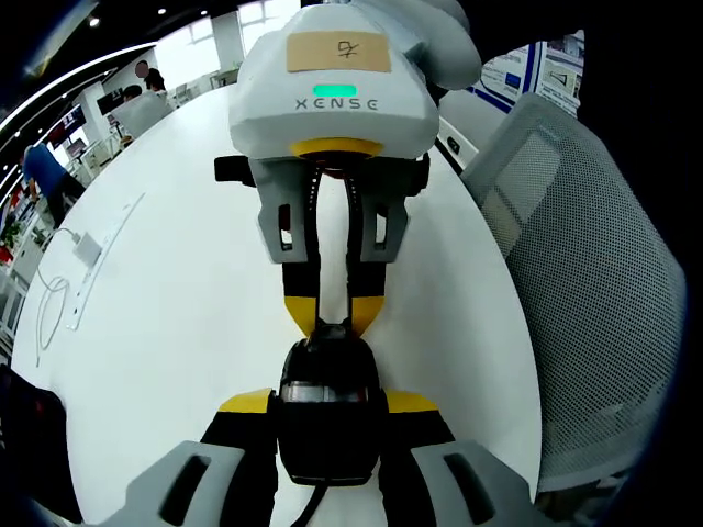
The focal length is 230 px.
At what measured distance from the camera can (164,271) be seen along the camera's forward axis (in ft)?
0.723

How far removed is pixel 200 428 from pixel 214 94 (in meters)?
1.512

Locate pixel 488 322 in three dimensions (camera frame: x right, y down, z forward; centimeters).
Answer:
(14.0, 4.0, 18.0)

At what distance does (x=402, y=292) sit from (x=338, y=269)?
0.061 m

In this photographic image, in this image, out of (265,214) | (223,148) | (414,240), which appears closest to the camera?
(265,214)

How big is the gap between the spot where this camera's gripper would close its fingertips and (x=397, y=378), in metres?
0.064

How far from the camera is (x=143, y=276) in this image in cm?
21.9

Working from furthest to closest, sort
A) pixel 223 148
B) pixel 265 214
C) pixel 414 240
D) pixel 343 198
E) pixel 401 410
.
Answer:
1. pixel 223 148
2. pixel 343 198
3. pixel 414 240
4. pixel 265 214
5. pixel 401 410

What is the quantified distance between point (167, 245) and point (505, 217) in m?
0.450

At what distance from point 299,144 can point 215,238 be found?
22.0 centimetres

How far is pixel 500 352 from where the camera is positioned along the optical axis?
16.4cm

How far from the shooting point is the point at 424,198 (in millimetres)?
269

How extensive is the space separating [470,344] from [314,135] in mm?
192

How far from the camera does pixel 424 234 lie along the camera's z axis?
236 mm

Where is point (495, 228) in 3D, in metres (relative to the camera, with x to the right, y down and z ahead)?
(0.223, -0.070, 0.266)

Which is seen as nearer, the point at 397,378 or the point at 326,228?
the point at 397,378

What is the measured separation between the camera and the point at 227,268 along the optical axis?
0.719 ft

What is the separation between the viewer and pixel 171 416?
0.139 metres

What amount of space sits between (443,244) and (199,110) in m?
1.099

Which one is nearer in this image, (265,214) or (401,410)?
(401,410)

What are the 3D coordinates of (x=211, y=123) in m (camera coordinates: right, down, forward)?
(-0.377, -0.469, 0.516)

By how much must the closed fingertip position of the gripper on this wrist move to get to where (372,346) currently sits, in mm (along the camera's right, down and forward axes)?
(25, -6, 60)

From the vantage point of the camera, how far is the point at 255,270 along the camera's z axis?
21.6 centimetres

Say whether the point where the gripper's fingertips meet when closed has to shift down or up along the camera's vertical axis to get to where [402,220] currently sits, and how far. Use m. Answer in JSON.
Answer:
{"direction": "up", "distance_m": 0.092}

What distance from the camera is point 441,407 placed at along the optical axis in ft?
0.479

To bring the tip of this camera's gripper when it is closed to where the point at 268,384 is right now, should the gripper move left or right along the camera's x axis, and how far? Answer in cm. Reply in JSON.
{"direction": "left", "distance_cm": 5.5}

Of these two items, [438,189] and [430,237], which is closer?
[430,237]
